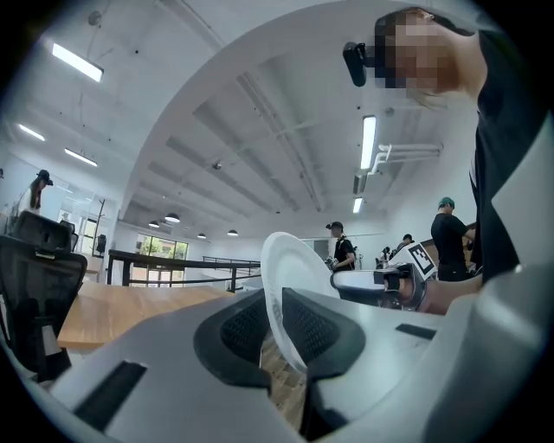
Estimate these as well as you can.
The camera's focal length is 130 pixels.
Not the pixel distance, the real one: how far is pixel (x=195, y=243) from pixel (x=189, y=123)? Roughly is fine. 293 in.
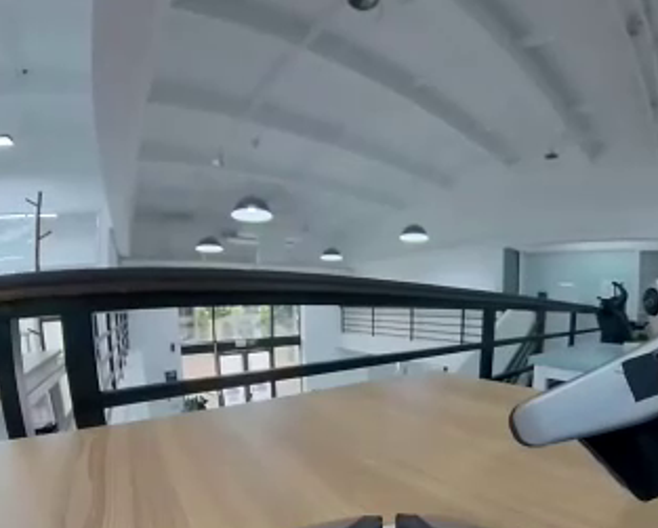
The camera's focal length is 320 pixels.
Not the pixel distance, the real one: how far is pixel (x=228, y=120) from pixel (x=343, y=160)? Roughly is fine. 83 in.
